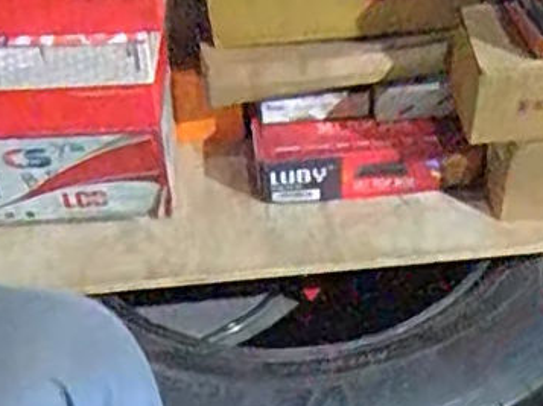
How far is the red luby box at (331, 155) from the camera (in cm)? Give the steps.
Edge pixels: (249, 156), (440, 154)
Real size ~ 16.3 cm
Size in the image = sqrt((440 - 249)**2 + (156 - 154)**2) = 191 px
Focal length ~ 870 px
Depth = focal length * real size / size in the image = 870 * 16.3 / 191 = 74.2 cm
